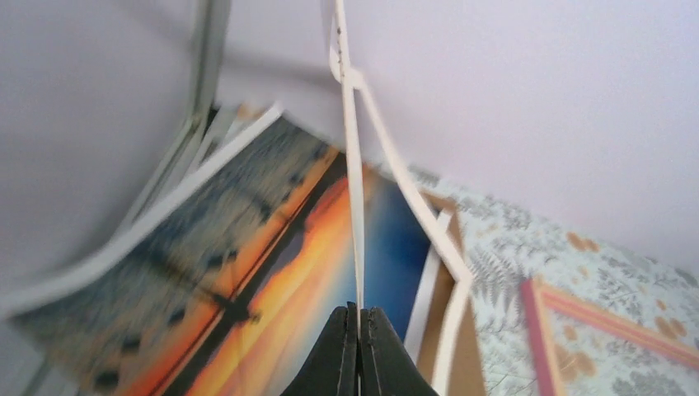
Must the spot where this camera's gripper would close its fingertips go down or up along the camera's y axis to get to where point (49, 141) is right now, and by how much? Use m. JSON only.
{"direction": "up", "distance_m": 0.067}

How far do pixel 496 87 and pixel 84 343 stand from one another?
50.8cm

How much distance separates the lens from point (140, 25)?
0.266 metres

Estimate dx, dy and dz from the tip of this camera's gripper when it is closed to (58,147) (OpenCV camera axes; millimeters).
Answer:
(-182, -65, 122)

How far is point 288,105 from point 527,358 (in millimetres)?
452

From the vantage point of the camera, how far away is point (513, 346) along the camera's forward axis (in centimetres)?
42.2

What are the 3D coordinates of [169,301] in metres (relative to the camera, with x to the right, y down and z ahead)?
(-0.153, 0.088, 0.299)

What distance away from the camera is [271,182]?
0.425 metres

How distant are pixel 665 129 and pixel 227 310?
0.614 meters

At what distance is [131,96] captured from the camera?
0.290 m

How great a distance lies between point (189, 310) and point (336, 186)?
229 millimetres

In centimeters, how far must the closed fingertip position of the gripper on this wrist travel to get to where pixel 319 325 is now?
26.1

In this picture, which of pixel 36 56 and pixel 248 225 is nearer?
pixel 36 56

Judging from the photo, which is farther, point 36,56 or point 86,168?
point 86,168

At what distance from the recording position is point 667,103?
0.468 m

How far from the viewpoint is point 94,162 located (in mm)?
264

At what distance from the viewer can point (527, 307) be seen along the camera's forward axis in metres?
0.466

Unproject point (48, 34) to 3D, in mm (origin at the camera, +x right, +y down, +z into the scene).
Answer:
(-159, -85, 185)

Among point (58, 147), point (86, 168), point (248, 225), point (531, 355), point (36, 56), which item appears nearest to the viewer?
point (36, 56)

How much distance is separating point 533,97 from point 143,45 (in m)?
0.456

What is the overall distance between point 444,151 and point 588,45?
222 mm

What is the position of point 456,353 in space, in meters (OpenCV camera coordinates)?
(0.113, 0.168, 0.380)

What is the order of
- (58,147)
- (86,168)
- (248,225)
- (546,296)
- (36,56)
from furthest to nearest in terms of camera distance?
(546,296) → (248,225) → (86,168) → (58,147) → (36,56)

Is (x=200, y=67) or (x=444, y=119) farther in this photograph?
(x=444, y=119)

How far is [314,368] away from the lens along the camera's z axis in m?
0.061

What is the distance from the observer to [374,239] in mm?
433

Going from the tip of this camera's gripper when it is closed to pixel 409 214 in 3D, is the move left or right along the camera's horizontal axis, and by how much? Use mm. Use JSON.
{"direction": "right", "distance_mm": 77}
